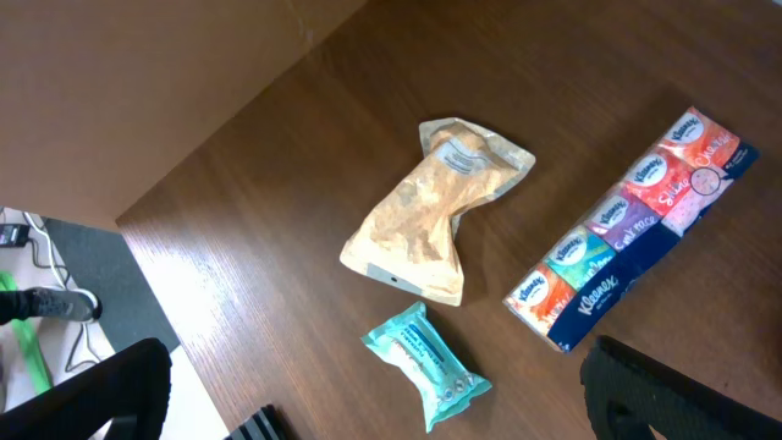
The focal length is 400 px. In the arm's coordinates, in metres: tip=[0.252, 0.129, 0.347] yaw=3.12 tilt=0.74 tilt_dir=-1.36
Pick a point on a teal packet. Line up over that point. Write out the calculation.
Teal packet: pixel (403, 341)
Going straight down, the gripper lands at: (456, 335)
Gap right in the picture: about -0.052 m
Gap up in the picture: about -0.006 m
Picture right, in the arm's axes = (cos(yaw), sin(yaw)) = (cos(3.12), sin(3.12)) = (-1.000, 0.022)
Picture up, in the arm's axes = (-sin(yaw), cos(yaw)) = (-0.022, -1.000)
Move = gap right * picture right + gap up * picture up = -0.052 * (-1.000, 0.022) + (-0.006) * (-0.022, -1.000) = (0.052, 0.005) m
New position = tip + move = (0.252, 0.129) + (0.052, 0.005) = (0.304, 0.134) m
Length of the move = sqrt(0.052^2 + 0.005^2) = 0.052 m
Lined up to begin with (within 0.02 m)? 0.052 >= 0.02, so no
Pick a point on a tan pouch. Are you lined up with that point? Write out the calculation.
Tan pouch: pixel (400, 251)
Going straight down, the gripper lands at: (456, 335)
Gap right in the picture: about -0.059 m
Gap up in the picture: about 0.092 m
Picture right, in the arm's axes = (cos(yaw), sin(yaw)) = (cos(3.12), sin(3.12)) = (-1.000, 0.022)
Picture up, in the arm's axes = (-sin(yaw), cos(yaw)) = (-0.022, -1.000)
Move = gap right * picture right + gap up * picture up = -0.059 * (-1.000, 0.022) + 0.092 * (-0.022, -1.000) = (0.057, -0.093) m
New position = tip + move = (0.252, 0.129) + (0.057, -0.093) = (0.309, 0.036) m
Length of the move = sqrt(0.057^2 + (-0.093)^2) = 0.109 m
Lined up (within 0.02 m)? 0.109 >= 0.02, so no
